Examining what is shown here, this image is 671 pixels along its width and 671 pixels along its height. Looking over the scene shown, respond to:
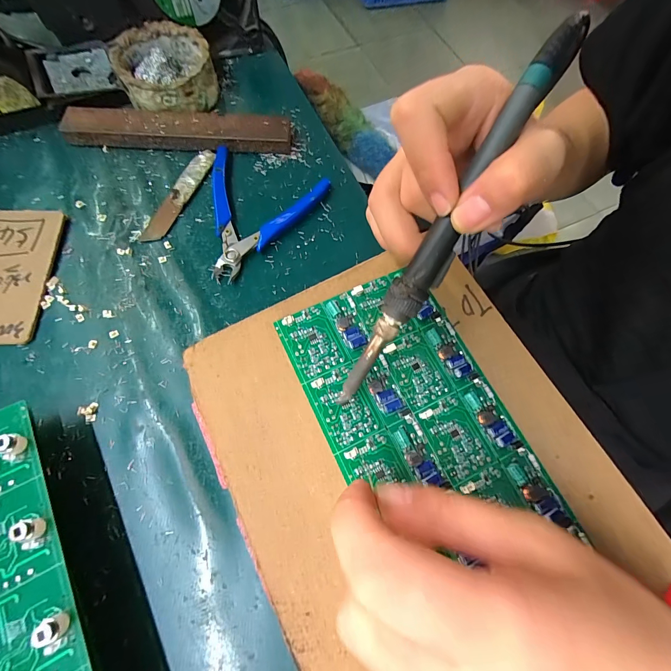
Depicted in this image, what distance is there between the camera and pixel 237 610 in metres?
0.190

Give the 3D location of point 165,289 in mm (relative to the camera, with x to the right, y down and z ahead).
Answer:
(-131, -35, 257)

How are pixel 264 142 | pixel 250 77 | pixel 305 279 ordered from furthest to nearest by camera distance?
1. pixel 250 77
2. pixel 264 142
3. pixel 305 279

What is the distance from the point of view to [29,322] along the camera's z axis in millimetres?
238

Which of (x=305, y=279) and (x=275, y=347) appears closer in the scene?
(x=275, y=347)

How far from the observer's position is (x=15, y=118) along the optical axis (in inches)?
11.89

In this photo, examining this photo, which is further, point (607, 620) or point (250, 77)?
point (250, 77)

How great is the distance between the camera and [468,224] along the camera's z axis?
0.149 meters

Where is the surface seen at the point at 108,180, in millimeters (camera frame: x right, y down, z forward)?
(-198, -135, 291)

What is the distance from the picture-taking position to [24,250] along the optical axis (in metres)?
0.259

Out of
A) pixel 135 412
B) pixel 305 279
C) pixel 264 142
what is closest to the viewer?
pixel 135 412

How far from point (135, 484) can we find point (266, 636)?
0.117 meters

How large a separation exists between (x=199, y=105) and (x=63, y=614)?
0.382 metres

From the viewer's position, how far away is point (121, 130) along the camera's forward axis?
11.49 inches

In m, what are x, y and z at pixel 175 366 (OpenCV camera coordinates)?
(-0.113, 0.022, 0.235)

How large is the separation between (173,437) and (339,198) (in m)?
0.230

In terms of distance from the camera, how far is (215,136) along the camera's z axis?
293 mm

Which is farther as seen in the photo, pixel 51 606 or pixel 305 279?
pixel 305 279

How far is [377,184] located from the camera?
0.578ft

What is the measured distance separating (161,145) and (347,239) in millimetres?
192

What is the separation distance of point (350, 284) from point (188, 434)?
15.1 centimetres

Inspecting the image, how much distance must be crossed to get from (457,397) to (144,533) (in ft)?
0.674

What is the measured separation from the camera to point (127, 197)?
286 mm
